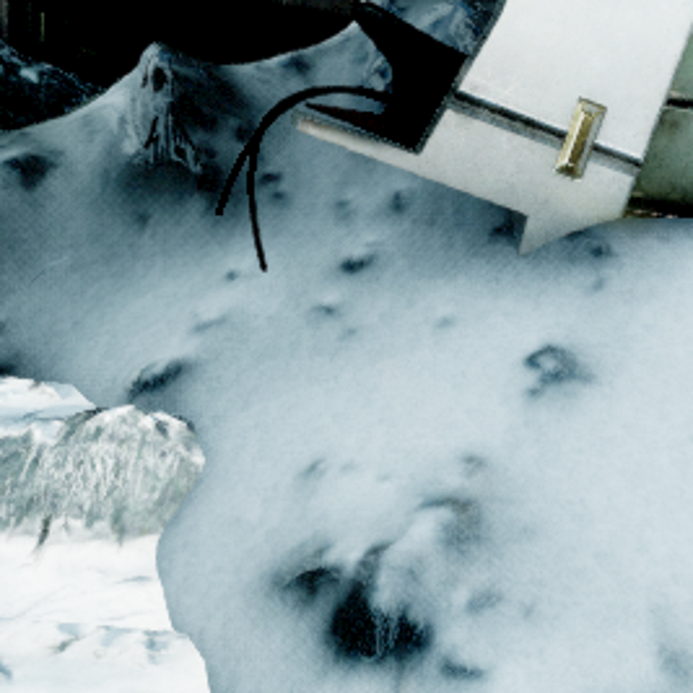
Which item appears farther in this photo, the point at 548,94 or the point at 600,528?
the point at 548,94

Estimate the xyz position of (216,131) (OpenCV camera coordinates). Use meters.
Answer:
(-0.56, -1.00, 4.09)

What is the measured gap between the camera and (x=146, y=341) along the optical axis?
136 inches

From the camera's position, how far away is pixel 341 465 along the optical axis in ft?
8.08

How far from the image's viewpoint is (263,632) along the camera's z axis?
215 cm

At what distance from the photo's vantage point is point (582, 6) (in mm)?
2688

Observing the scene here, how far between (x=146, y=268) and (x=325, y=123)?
1382mm

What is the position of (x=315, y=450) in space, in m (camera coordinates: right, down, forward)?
(-0.08, 0.32, 2.61)

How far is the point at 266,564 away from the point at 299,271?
54.8 inches

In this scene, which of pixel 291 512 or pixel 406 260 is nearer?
pixel 291 512

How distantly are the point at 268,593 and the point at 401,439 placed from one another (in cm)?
57

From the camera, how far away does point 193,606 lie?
7.71 feet

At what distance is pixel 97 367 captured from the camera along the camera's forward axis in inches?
136

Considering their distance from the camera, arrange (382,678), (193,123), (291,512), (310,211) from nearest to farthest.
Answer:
(382,678)
(291,512)
(310,211)
(193,123)

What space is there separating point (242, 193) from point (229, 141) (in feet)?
1.03

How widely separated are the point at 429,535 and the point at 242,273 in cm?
178

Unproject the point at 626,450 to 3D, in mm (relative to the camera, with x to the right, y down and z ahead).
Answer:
(778, 289, 2194)

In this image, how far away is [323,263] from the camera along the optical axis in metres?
3.35

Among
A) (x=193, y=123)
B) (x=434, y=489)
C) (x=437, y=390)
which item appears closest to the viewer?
(x=434, y=489)

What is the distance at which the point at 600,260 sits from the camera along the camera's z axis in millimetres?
2848

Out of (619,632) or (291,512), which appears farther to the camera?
(291,512)

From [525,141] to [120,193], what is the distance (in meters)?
2.16

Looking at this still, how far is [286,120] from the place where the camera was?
4122mm
